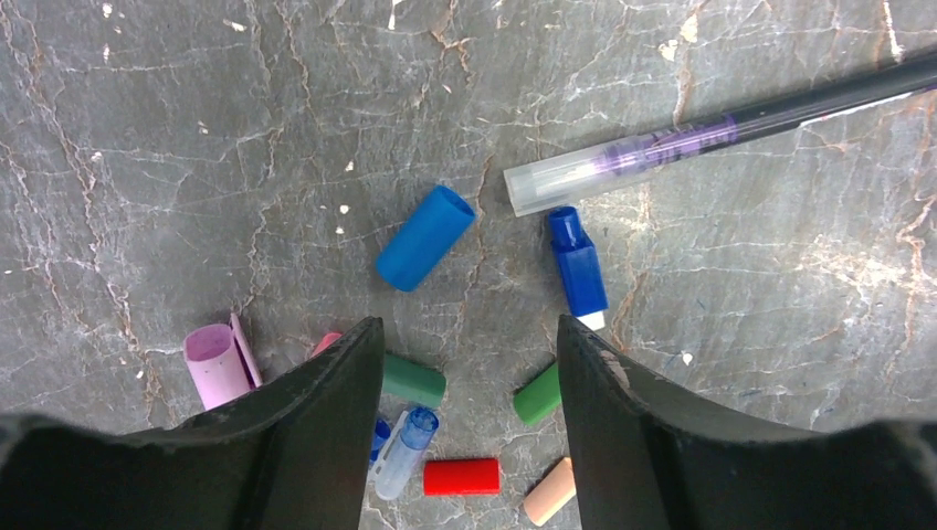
Input: lateral delta fingertips to the pink cap at column 219, row 359
A) left by 8 centimetres
B) right by 8 centimetres
Output: A)
Input: For this image, determine the depth of the pink cap at column 219, row 359.
A) 29 centimetres
B) 15 centimetres
Output: B)
